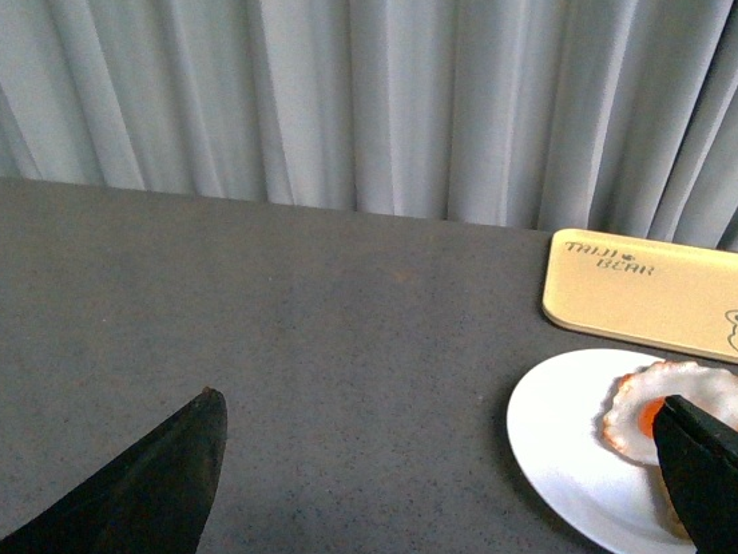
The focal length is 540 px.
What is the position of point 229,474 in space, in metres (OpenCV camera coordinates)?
(-0.098, 0.138, 0.371)

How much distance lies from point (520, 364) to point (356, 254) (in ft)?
0.87

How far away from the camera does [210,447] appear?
0.305 feet

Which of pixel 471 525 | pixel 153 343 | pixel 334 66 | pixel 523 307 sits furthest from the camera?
pixel 334 66

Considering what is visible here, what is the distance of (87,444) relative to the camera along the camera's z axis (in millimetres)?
397

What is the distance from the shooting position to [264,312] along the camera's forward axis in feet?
1.81

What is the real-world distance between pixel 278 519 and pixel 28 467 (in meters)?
0.19

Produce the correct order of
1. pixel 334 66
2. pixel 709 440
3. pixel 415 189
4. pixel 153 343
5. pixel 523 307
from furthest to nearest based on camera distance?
pixel 415 189, pixel 334 66, pixel 523 307, pixel 153 343, pixel 709 440

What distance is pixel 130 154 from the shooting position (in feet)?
2.61

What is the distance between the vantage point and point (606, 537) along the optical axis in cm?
30.6

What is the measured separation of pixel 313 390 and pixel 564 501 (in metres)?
0.21

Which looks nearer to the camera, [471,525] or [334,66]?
[471,525]

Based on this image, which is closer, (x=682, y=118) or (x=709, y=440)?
(x=709, y=440)

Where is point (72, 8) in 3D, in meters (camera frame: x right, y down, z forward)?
(-0.363, -0.329, 0.676)

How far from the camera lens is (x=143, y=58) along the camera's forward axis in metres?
0.73

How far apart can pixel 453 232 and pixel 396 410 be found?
0.35 meters

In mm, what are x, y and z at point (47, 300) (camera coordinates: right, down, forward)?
(-340, 25, 573)

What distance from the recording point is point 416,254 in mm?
664

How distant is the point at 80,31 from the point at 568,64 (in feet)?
1.97

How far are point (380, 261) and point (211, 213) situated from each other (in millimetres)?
279

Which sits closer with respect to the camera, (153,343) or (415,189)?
(153,343)

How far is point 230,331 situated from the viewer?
52.3 cm

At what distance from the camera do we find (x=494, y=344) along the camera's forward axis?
50.1 cm
